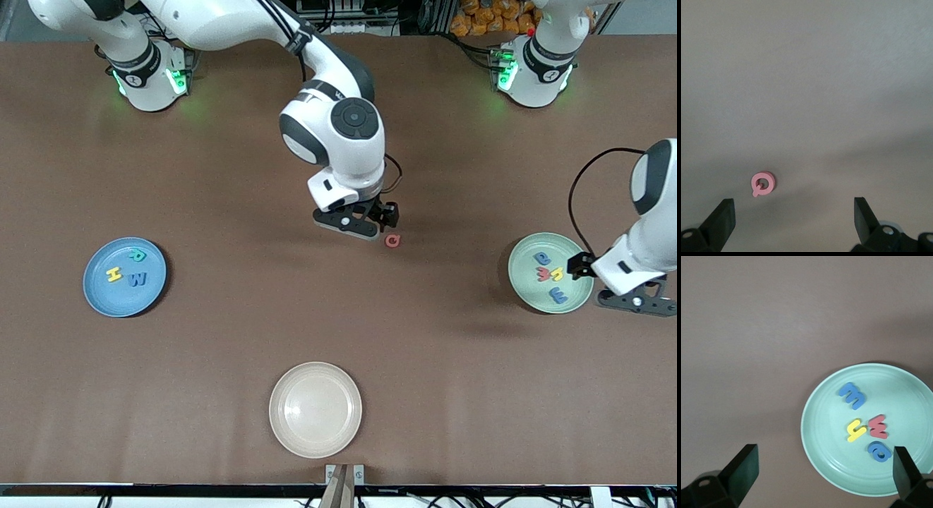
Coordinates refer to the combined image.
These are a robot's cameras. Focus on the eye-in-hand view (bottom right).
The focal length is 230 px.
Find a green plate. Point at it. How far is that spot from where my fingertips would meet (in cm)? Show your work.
Where the fingertips would meet: at (826, 457), depth ≈ 16.4 cm
Green plate: at (910, 404), depth ≈ 32.5 cm
Ahead = object depth − fingertip depth = 32.5 − 16.4 = 16.1 cm
Right of the fingertips ≈ 10.9 cm
Down from the fingertips ≈ -1.5 cm
Straight-line distance = √(ahead² + right² + down²) = √(16.1² + 10.9² + (-1.5)²) = 19.5 cm
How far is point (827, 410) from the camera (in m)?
0.341
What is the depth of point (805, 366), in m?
0.337
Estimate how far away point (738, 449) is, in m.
0.376
